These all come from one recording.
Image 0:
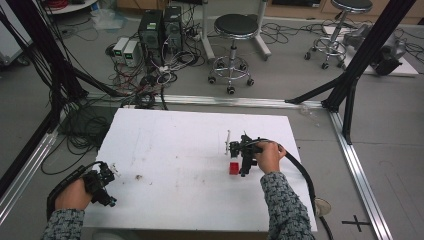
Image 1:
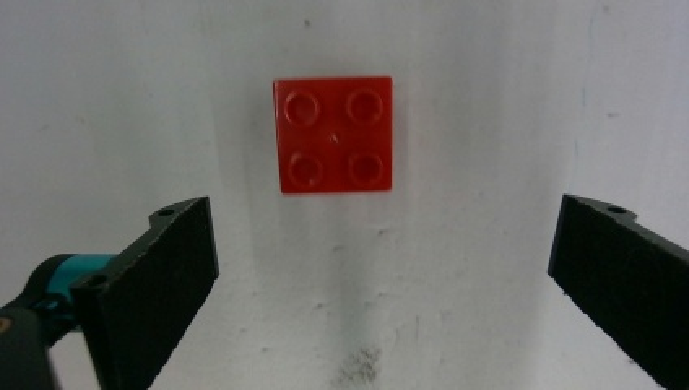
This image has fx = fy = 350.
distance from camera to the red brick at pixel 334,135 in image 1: 120 mm
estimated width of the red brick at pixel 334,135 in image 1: 39 mm
